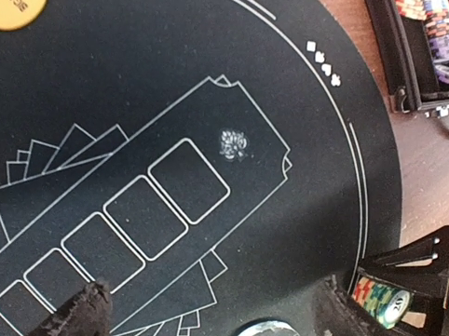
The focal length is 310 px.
Input: Gripper needs to face the black case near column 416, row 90. What's the shift across and up/down (cm)?
Output: Needs 16.4 centimetres right and 3.3 centimetres up to point at the black case.
Input: How far must you still advance to be level with the black case (cm)?
Output: About 15.0 centimetres.
